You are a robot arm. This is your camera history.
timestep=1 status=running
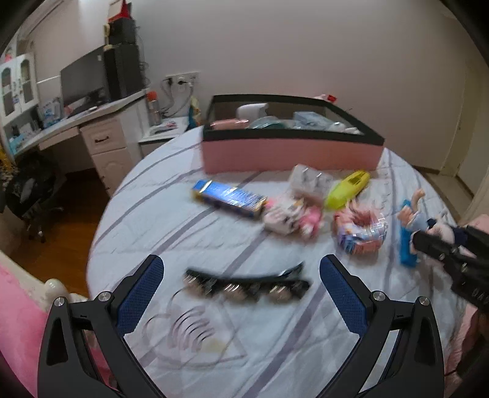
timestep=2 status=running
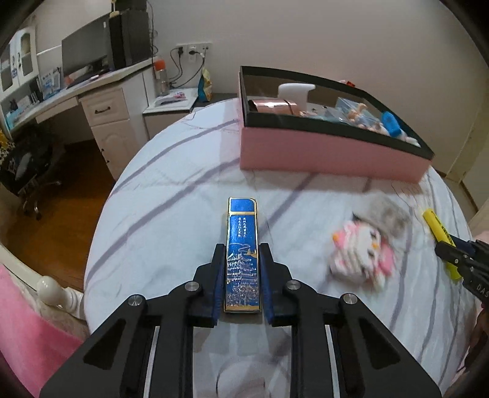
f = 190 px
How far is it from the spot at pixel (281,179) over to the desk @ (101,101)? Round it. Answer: 102cm
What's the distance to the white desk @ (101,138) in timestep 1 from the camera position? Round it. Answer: 82cm
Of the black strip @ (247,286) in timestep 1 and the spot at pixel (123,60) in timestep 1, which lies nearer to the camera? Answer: The black strip @ (247,286) in timestep 1
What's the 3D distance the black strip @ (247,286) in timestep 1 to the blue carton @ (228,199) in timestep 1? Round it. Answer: 9cm
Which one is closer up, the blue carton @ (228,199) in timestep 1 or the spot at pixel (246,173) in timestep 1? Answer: The blue carton @ (228,199) in timestep 1
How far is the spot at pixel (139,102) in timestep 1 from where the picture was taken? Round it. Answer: 99cm
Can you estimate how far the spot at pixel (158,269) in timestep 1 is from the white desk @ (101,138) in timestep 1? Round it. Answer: 111cm
